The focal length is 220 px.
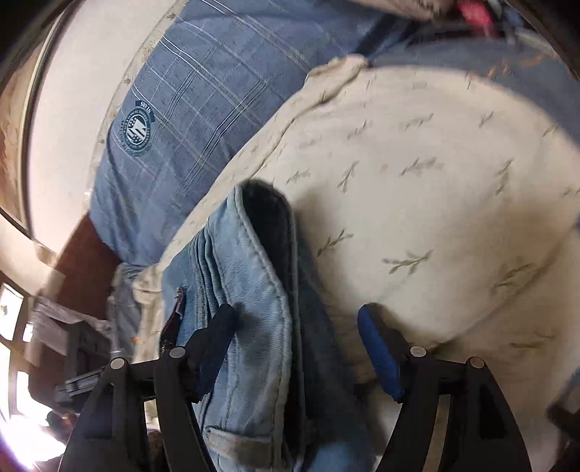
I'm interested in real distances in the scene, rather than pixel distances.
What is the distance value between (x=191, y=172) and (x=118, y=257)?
0.570 m

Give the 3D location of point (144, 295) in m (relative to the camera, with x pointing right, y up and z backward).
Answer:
(-0.450, -0.145, -0.562)

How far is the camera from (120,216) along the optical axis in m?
0.636

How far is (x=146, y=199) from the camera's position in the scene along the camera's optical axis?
0.593 m

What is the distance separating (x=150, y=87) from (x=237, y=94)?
288mm

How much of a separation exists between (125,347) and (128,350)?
0.022 meters

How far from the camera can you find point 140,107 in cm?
44.6

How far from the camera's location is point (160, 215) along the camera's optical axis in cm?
61.6

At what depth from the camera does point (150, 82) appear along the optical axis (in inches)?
16.06

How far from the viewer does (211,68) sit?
1.285ft

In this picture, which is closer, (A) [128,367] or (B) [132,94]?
(A) [128,367]

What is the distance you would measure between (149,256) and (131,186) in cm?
26.8

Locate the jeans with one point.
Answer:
[250,276]

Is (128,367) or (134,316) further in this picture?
(134,316)

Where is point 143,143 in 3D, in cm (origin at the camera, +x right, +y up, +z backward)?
(-44.2, 30.6, -50.1)

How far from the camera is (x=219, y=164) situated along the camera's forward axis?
0.525 metres

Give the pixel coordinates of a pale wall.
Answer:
[73, 73]

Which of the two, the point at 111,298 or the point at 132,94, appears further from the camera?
the point at 111,298

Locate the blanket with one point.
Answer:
[417,182]

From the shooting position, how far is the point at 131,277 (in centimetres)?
66.4
